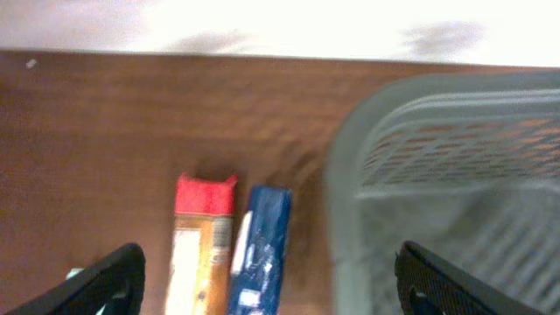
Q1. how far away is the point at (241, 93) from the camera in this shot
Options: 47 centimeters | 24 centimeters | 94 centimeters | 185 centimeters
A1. 47 centimeters

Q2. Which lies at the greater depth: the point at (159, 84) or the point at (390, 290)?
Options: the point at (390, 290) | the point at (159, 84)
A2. the point at (159, 84)

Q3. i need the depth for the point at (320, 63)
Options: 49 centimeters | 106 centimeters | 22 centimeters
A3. 49 centimeters

